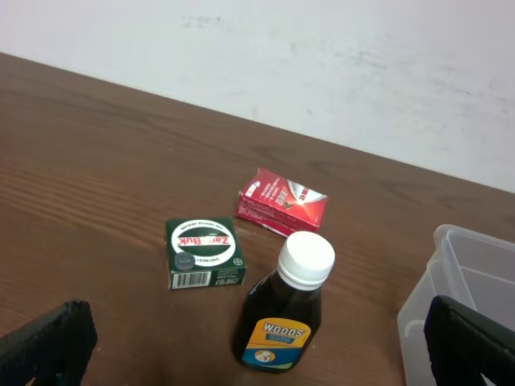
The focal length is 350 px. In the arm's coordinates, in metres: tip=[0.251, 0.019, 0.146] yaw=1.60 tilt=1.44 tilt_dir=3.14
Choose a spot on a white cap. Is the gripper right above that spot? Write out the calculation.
White cap: at (308, 256)
Spot straight below the gripper: below the image
Gap right in the image ≈ 0.045 m
Gap up in the image ≈ 0.083 m
Image right, in the arm's axes = (cos(yaw), sin(yaw)) = (cos(1.60), sin(1.60)) = (-0.029, 1.000)
Image up, in the arm's axes = (-sin(yaw), cos(yaw)) = (-1.000, -0.029)
Move = gap right × image right + gap up × image up = 0.045 × (-0.029, 1.000) + 0.083 × (-1.000, -0.029) = (-0.084, 0.043) m
Goal = tip + move = (0.251, 0.019) + (-0.084, 0.043) = (0.167, 0.062) m
Distance to move = √((-0.084)² + 0.043²) = 0.094 m
Lined up (within 0.02 m)? 0.094 ≥ 0.02, so no
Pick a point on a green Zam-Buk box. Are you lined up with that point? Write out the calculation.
Green Zam-Buk box: at (207, 263)
Spot straight below the gripper: below the image
Gap right in the image ≈ -0.004 m
Gap up in the image ≈ 0.146 m
Image right, in the arm's axes = (cos(yaw), sin(yaw)) = (cos(1.60), sin(1.60)) = (-0.029, 1.000)
Image up, in the arm's axes = (-sin(yaw), cos(yaw)) = (-1.000, -0.029)
Move = gap right × image right + gap up × image up = -0.004 × (-0.029, 1.000) + 0.146 × (-1.000, -0.029) = (-0.146, -0.008) m
Goal = tip + move = (0.251, 0.019) + (-0.146, -0.008) = (0.105, 0.011) m
Distance to move = √((-0.146)² + (-0.008)²) = 0.146 m
Lined up (within 0.02 m)? 0.146 ≥ 0.02, so no
